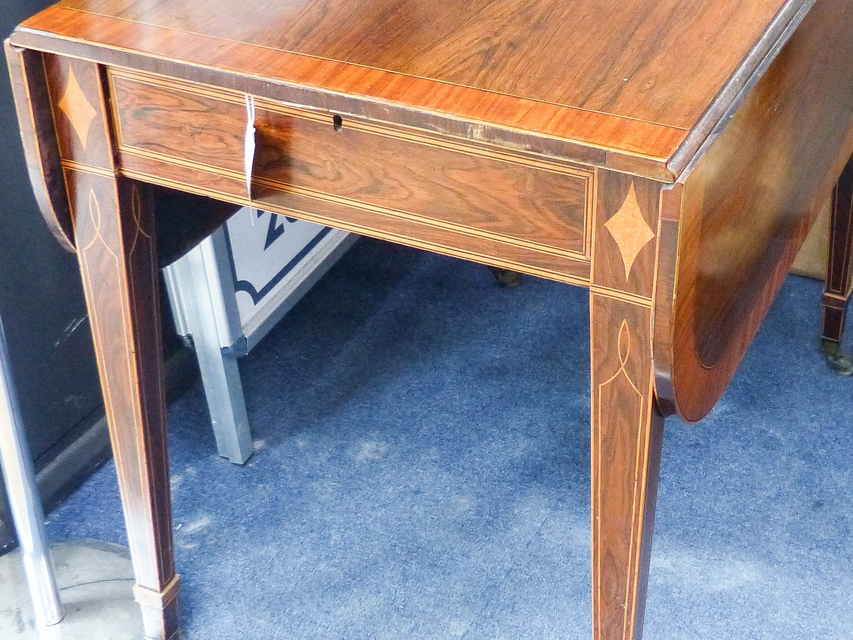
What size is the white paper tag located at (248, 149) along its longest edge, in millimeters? 108 mm
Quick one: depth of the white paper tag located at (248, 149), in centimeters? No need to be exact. 165 cm
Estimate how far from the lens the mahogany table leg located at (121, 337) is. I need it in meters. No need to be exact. 1.85 m
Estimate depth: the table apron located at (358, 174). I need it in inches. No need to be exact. 65 in
